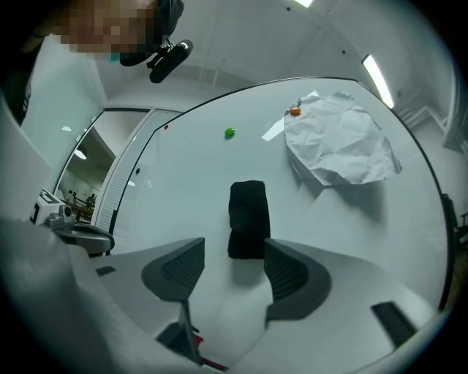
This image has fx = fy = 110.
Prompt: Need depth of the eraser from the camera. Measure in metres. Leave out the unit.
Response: 0.138

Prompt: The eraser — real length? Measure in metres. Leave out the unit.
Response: 0.109

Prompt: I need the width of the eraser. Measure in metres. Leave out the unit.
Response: 0.052

